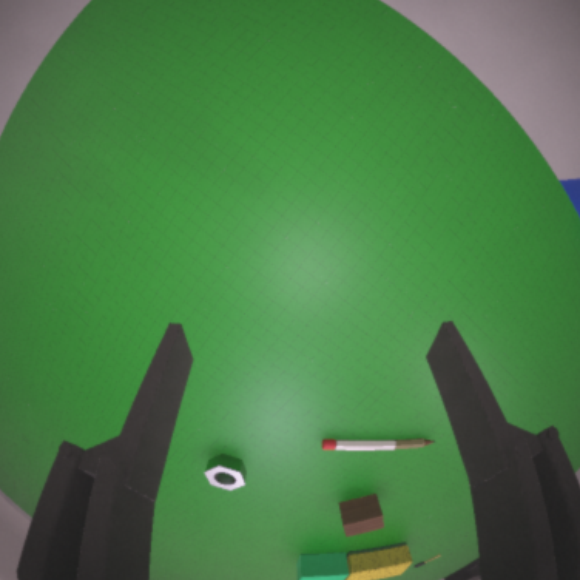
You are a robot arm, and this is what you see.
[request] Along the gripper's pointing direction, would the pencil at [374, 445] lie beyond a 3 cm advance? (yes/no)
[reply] no
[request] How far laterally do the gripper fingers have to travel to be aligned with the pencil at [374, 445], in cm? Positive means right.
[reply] +6
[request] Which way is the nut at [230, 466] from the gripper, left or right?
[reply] left
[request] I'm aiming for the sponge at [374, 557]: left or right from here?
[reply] right
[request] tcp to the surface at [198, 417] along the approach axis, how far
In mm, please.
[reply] 32
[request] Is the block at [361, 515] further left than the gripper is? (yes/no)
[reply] no
